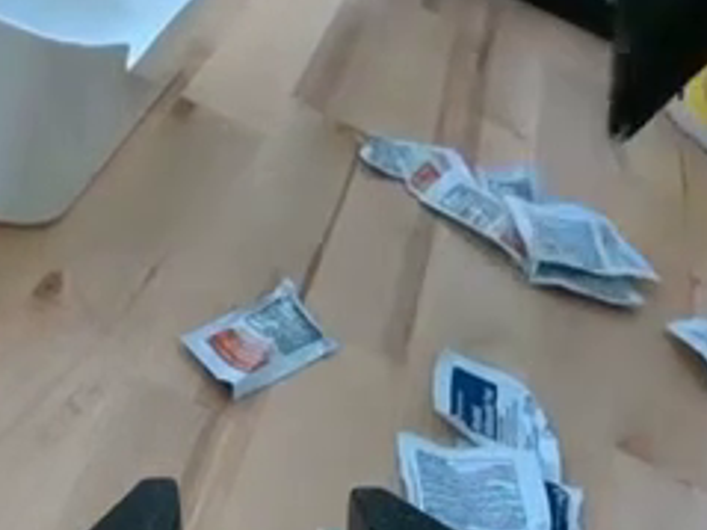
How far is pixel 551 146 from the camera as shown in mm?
579

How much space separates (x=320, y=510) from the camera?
0.314 metres

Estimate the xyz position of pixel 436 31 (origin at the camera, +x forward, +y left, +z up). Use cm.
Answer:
(63.2, -4.8, 14.4)

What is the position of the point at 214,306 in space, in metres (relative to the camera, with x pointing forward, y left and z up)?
(0.363, 0.054, -0.016)

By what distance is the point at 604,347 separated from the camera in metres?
0.451

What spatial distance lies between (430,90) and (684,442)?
0.808 ft

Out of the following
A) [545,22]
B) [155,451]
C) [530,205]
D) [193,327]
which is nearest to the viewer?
[155,451]

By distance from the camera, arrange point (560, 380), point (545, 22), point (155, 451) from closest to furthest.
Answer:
point (155, 451) → point (560, 380) → point (545, 22)

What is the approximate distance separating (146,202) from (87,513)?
154 millimetres

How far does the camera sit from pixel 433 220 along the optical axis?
18.51 inches

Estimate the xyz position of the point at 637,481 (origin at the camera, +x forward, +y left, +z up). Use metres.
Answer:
(0.392, -0.109, -0.085)

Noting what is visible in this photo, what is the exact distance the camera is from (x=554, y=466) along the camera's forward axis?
0.369 metres

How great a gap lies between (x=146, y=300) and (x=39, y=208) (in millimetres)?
53

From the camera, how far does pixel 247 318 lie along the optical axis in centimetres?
36.3

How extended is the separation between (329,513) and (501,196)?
0.791 ft

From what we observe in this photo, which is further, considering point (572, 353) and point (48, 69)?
point (572, 353)

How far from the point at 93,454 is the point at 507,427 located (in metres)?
0.163

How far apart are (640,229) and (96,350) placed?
1.084ft

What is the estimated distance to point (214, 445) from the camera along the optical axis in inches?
12.37

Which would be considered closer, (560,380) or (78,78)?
(78,78)

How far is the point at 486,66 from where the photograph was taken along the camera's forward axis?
623mm

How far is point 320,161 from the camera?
1.535 ft

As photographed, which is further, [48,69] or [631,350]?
[631,350]
